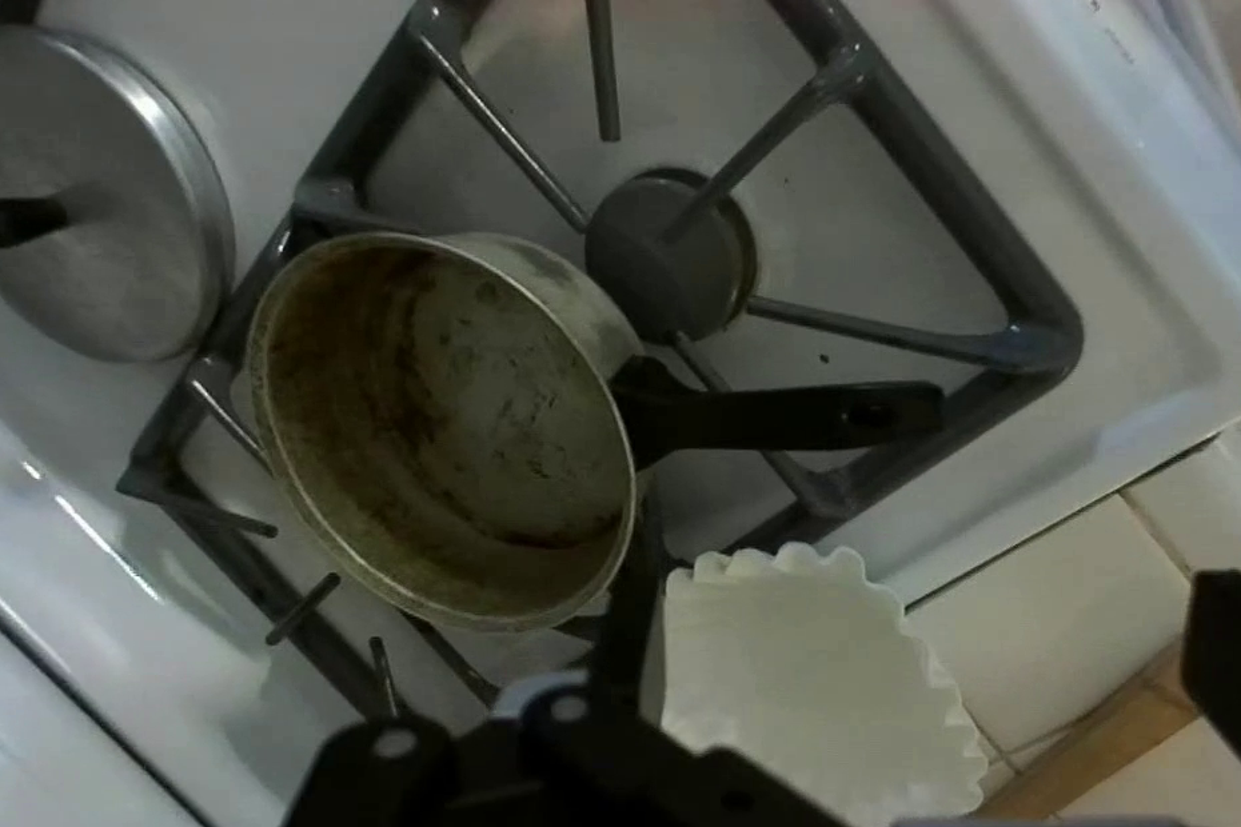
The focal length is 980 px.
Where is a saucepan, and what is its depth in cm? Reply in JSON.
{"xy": [471, 408], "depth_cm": 42.4}
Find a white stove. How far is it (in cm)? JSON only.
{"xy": [1082, 115], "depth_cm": 31.2}
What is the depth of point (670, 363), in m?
0.43
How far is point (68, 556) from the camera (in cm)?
56.3
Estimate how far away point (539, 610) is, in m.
0.40
